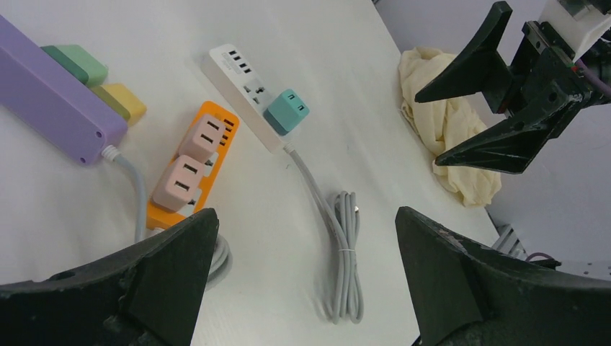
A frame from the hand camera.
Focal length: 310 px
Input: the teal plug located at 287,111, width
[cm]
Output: 5.3 centimeters
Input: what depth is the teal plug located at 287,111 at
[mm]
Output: 384 millimeters
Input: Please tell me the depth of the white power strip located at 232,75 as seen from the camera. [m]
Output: 0.404 meters
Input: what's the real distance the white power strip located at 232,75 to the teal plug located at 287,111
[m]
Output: 0.091 meters
